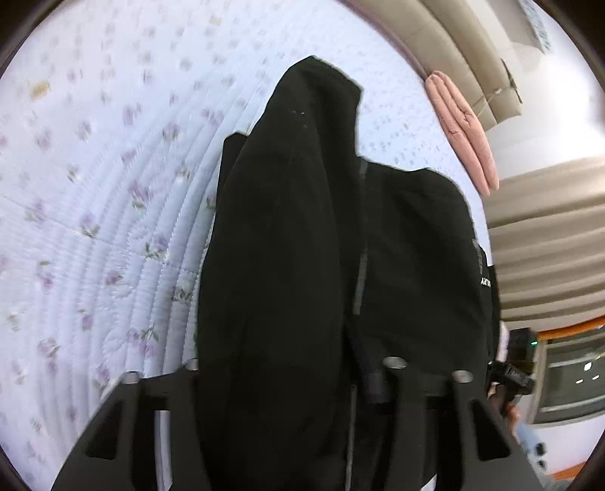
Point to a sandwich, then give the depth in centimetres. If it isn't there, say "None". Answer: None
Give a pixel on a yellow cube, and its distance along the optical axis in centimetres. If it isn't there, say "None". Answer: None
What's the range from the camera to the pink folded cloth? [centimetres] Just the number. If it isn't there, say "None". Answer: 67.0
